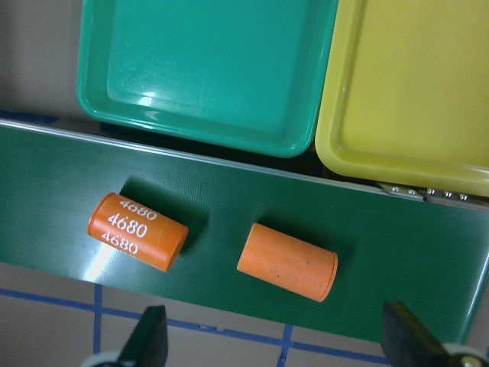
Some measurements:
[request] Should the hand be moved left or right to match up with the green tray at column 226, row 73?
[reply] left
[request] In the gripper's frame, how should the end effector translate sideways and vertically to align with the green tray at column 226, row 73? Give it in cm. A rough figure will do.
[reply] left 3, then up 15
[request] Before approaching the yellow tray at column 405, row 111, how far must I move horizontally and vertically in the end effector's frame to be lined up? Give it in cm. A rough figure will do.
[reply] right 15, then up 11
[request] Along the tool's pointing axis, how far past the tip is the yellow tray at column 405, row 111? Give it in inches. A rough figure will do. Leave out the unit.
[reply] 8
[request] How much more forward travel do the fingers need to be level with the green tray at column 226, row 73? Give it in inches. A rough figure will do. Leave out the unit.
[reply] 9
